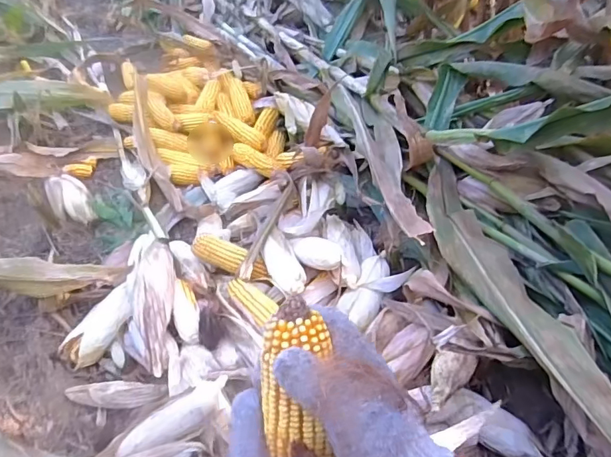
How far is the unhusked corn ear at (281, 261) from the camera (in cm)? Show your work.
Endpoints: (267, 237), (300, 293)
Real size ≈ 13.5 cm
Size in the image = √((300 - 267)² + (293 - 237)²) = 65 px
Focal length ≈ 480 px
Depth = focal length · real size / size in the image = 480 · 13.5 / 65 = 99.7 cm
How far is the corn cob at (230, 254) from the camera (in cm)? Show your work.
Endpoints: (192, 242), (269, 276)
Real size ≈ 18.1 cm
Size in the image = √((269 - 192)² + (276 - 242)²) = 84 px
Depth = focal length · real size / size in the image = 480 · 18.1 / 84 = 103.4 cm
